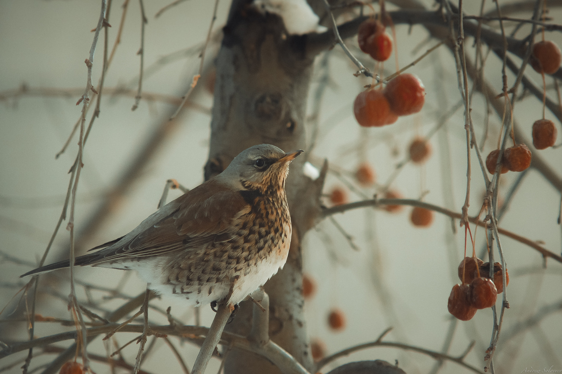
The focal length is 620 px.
Input: Find the true width of the perched bird. Reply in plain English.
Output: Looks like 93 millimetres.
